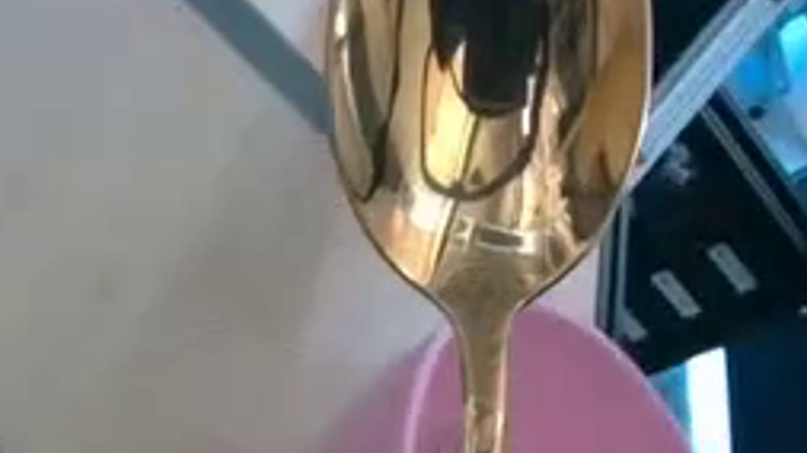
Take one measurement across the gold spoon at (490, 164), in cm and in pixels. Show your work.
Actual size ≈ 3.2 cm
Edge pixels: (339, 164), (633, 164)
Apparent size = 633 - 339 = 294 px
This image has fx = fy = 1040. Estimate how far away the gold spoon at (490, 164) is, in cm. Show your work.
Depth = focal length · actual size / apparent size = 1040 · 3.2 / 294 = 11.3 cm
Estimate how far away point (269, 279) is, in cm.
30.8
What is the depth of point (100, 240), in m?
0.265
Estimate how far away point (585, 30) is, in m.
0.109
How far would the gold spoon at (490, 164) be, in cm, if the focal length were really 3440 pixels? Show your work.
Depth = focal length · actual size / apparent size = 3440 · 3.2 / 294 = 37.4 cm
